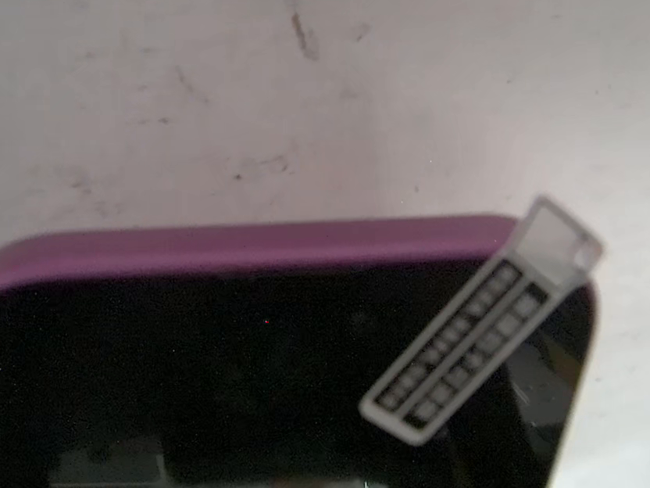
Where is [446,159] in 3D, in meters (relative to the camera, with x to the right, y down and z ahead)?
(0.022, -0.015, 0.098)

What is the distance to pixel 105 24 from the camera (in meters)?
0.074

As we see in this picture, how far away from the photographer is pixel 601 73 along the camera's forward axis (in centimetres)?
10.5

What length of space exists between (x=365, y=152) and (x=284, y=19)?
0.025m

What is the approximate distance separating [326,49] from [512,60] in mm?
36

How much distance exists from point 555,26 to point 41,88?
3.54 inches

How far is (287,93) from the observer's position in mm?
86

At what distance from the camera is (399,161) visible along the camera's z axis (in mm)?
95

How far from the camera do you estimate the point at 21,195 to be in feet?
0.248

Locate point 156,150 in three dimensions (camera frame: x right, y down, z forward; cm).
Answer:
(-2.7, -1.4, 8.1)

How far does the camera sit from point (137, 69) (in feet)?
0.253

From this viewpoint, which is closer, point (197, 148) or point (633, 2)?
point (197, 148)

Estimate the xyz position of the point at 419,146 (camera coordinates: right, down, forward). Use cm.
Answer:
(1.7, -1.7, 9.6)

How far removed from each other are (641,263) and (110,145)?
108 mm

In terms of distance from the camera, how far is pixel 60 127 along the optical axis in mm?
75

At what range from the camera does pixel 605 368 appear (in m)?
0.122

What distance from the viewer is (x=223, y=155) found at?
8.5 centimetres
